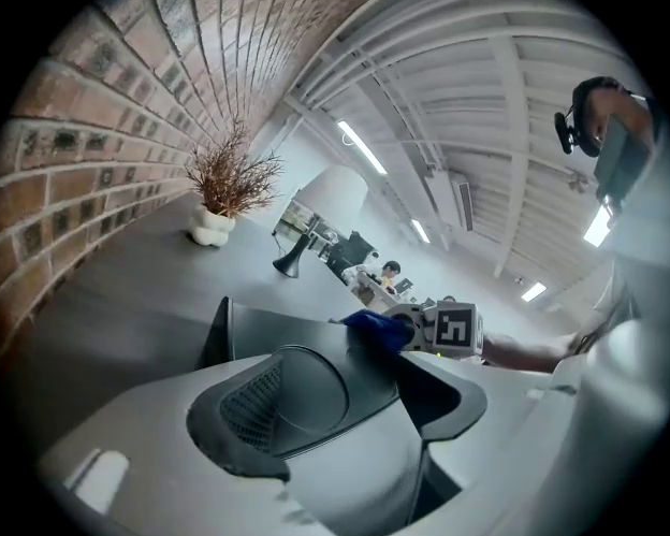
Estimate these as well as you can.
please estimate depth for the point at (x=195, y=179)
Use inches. Roughly 9.9 in from the viewpoint.
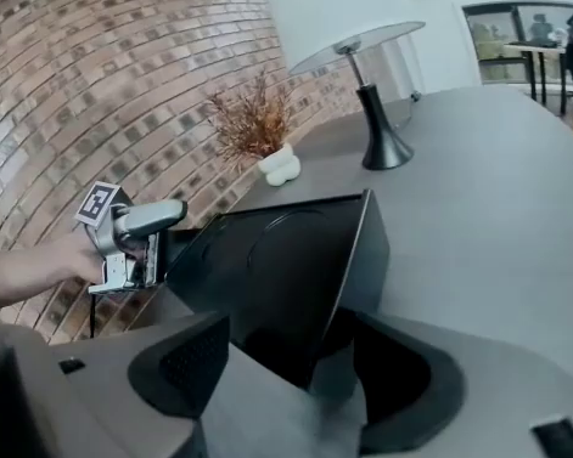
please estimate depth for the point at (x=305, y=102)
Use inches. Roughly 34.6 in from the viewpoint.
